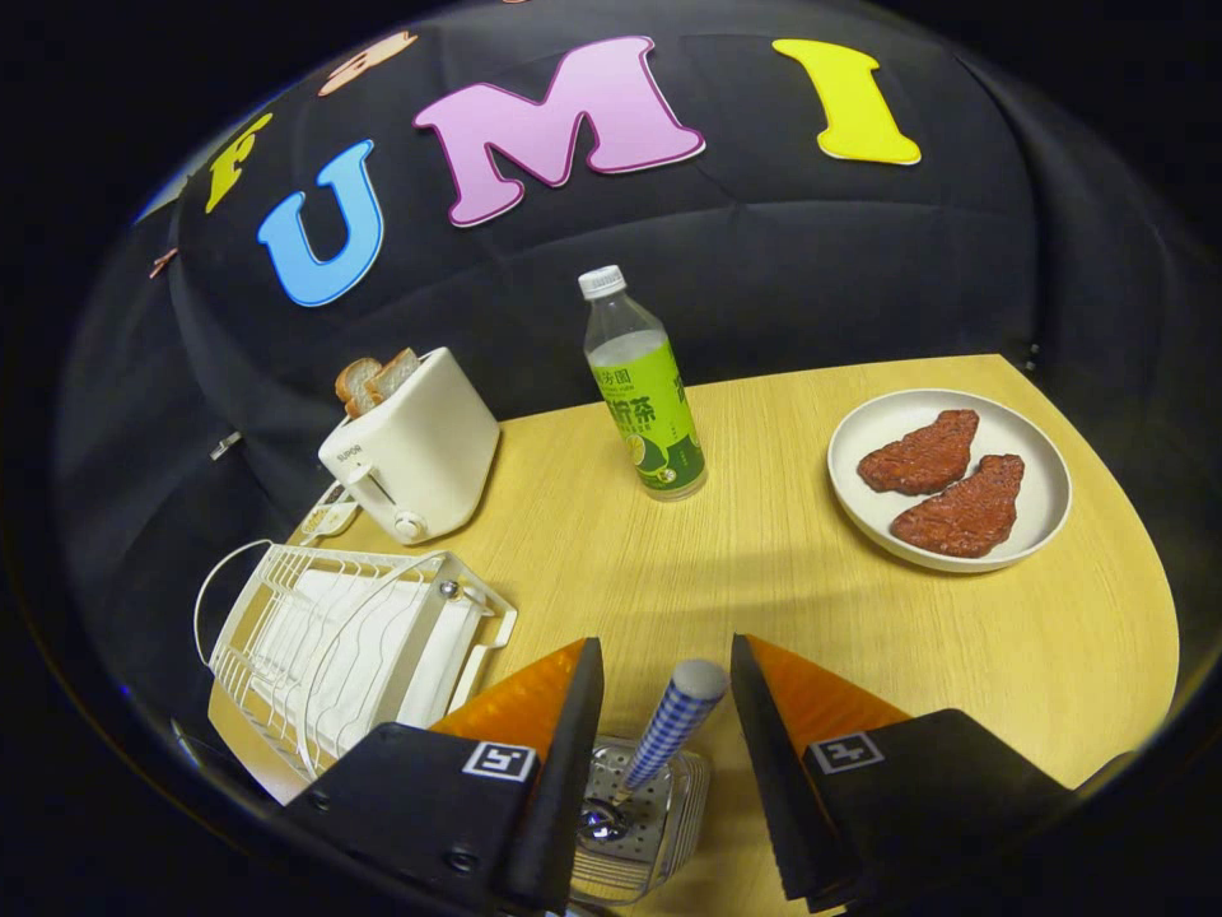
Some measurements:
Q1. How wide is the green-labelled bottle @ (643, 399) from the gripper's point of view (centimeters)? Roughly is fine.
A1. Approx. 6cm.

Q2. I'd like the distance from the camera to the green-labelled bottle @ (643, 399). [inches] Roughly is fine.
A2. Approx. 11in.

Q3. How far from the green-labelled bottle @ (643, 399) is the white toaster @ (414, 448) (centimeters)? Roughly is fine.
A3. Approx. 23cm.

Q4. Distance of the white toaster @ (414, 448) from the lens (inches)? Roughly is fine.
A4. Approx. 13in.

